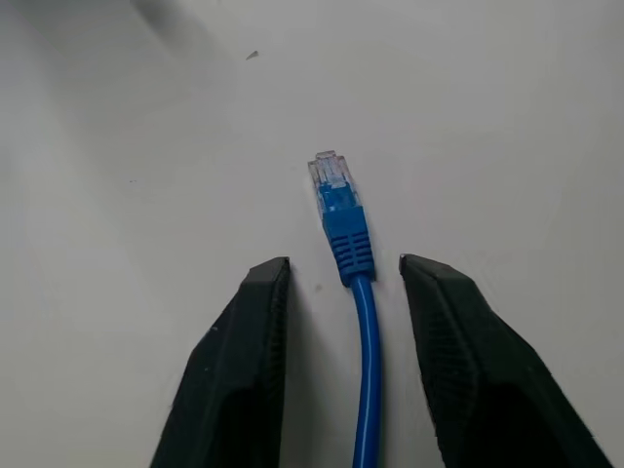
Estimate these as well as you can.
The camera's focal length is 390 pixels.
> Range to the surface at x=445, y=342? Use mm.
Roughly 69 millimetres.
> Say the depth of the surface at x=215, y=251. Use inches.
Roughly 4 inches.
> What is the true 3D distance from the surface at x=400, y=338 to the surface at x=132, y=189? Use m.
Roughly 0.10 metres.
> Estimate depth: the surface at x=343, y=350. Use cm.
Roughly 10 centimetres.
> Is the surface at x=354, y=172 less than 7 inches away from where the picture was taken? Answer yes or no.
Yes.
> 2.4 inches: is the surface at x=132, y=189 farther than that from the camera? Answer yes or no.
Yes.
